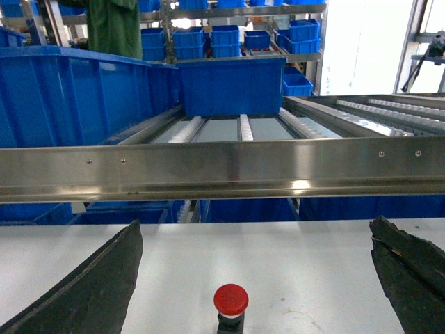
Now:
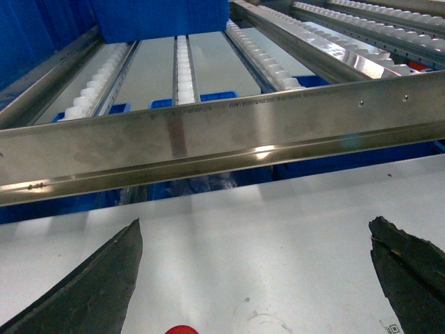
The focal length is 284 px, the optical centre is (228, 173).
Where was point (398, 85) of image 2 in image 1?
[413, 142]
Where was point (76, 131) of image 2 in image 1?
[176, 152]
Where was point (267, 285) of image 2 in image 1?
[300, 291]
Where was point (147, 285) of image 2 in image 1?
[201, 278]
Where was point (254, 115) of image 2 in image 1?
[297, 153]
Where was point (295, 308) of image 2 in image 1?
[324, 311]
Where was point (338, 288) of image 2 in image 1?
[363, 302]
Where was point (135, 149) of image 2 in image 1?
[211, 170]
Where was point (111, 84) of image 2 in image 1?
[191, 138]
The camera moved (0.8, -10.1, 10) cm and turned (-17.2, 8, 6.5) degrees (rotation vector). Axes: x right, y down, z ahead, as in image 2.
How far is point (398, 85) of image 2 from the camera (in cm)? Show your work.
In image 1: (413, 142)
Lens distortion: small
Corrected for the turn = (413, 142) rotated by (17.2, -8, -6.5) degrees = (365, 37)
Parallax in y = 37 − 85 = -48 px
Pixels from centre = 37 − 173 = -136 px
Depth = (focal length × move down − pixels from centre × move ahead) / parallax = (284 × (-10.1) − (-136) × 10) / (-48) = (-2868.4 − (-1360)) / (-48) = -1508.4 / (-48) = 31.4 cm
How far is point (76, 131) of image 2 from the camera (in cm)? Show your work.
In image 1: (176, 152)
Lens distortion: small
Corrected for the turn = (176, 152) rotated by (17.2, -8, -6.5) degrees = (121, 68)
Parallax in y = 68 − 131 = -63 px
Pixels from centre = 68 − 173 = -105 px
Depth = (focal length × move down − pixels from centre × move ahead) / parallax = (284 × (-10.1) − (-105) × 10) / (-63) = (-2868.4 − (-1050)) / (-63) = -1818.4 / (-63) = 28.9 cm
